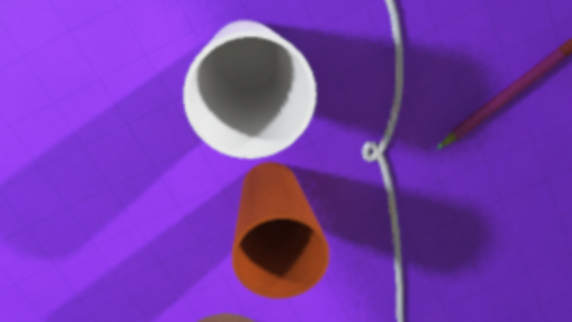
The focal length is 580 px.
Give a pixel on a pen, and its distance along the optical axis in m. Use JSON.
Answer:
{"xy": [511, 91], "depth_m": 0.474}

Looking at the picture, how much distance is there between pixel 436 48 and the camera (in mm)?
464

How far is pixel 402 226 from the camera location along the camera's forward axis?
0.53m

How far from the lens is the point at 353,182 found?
0.50 metres

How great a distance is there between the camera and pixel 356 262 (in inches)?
21.14

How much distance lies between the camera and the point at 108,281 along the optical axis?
521 millimetres

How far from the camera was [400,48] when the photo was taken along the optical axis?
0.46 m

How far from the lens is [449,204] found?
0.52 meters

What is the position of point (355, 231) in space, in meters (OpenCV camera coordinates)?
(0.062, 0.064, 0.524)

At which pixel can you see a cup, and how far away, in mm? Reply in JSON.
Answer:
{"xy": [249, 91], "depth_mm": 452}

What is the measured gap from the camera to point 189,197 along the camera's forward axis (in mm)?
496
